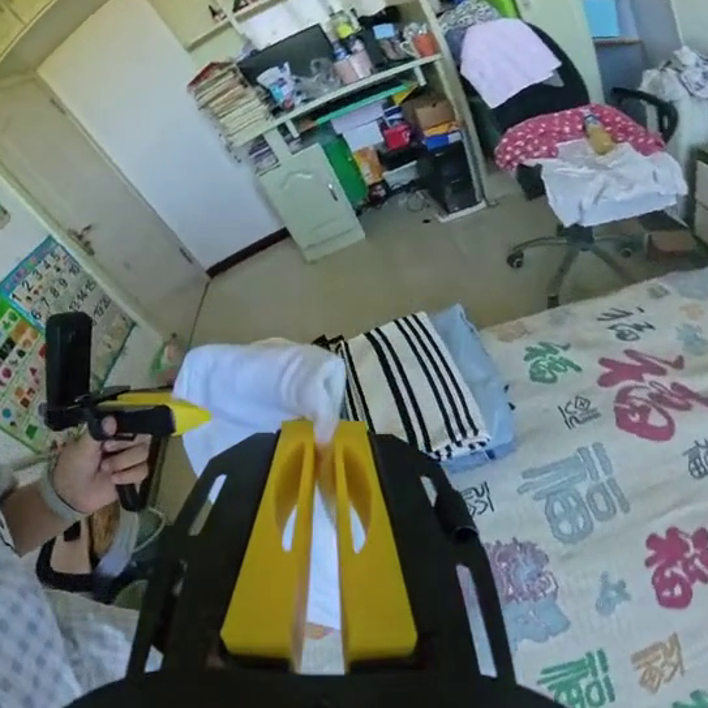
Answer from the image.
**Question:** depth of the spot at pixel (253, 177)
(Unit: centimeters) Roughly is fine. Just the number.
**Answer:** 232

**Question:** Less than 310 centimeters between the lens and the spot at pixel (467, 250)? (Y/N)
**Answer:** Y.

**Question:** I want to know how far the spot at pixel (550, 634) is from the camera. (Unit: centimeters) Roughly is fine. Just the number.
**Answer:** 35

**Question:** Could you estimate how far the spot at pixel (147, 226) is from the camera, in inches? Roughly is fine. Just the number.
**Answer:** 88

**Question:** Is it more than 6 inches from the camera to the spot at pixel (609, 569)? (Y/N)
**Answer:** Y.

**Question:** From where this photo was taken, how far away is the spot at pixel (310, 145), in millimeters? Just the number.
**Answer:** 1777

